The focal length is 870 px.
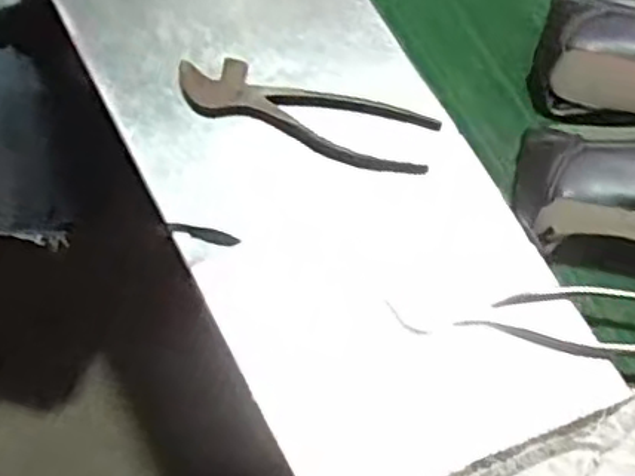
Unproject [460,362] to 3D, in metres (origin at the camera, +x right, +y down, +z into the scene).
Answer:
(0.096, 0.084, 0.581)

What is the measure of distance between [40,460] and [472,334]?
3.137 feet

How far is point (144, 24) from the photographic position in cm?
69.8

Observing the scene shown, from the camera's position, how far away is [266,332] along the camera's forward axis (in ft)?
1.913

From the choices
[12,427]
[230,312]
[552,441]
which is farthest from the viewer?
[12,427]

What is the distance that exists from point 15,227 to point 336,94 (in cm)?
42.8

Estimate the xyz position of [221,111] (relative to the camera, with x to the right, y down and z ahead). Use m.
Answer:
(-0.071, -0.094, 0.660)

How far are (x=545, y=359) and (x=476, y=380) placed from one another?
4.8cm

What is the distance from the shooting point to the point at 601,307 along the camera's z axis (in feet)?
2.048

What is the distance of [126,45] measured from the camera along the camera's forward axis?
0.692 m

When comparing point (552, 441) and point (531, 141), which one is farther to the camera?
point (531, 141)

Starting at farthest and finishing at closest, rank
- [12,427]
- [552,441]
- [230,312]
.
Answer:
[12,427] → [230,312] → [552,441]

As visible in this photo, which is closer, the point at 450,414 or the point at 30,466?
the point at 450,414

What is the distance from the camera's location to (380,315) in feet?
1.915

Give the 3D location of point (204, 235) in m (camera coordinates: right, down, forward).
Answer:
(-0.080, -0.002, 0.628)

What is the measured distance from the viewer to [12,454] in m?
1.345

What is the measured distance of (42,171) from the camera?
0.923 metres

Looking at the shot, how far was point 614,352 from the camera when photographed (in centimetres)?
57.0

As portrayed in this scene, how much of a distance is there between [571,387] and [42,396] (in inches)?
38.48

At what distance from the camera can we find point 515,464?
53.7 cm

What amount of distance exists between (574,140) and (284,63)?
229mm

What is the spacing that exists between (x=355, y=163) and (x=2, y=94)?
422 millimetres

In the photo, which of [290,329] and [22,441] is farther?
[22,441]
